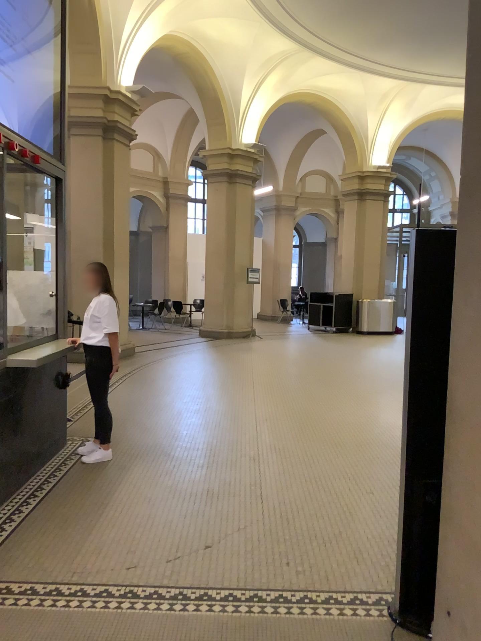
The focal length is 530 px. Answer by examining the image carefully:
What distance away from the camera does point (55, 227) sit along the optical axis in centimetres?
461

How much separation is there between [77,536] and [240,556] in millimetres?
991

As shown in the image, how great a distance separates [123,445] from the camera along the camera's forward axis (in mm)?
4781

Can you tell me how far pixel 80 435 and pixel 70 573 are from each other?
214 centimetres

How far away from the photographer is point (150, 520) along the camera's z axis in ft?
11.2

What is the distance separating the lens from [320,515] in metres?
3.57

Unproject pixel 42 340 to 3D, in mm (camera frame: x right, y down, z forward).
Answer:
(-1694, 187, 4543)

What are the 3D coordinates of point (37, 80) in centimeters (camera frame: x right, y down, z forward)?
(-153, -179, 399)

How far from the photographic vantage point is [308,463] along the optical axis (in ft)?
14.8

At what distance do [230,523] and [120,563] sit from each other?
790 millimetres

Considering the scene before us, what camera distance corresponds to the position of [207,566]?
2924 mm

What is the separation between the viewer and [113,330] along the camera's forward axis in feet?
14.4

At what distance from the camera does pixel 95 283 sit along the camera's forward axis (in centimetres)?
436

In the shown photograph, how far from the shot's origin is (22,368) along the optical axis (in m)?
3.78

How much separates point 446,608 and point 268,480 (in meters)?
2.41

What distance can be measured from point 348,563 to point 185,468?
5.61 ft

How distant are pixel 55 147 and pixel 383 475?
151 inches

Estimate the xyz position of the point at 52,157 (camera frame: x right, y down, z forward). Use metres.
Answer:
(-1.57, -1.34, 4.43)
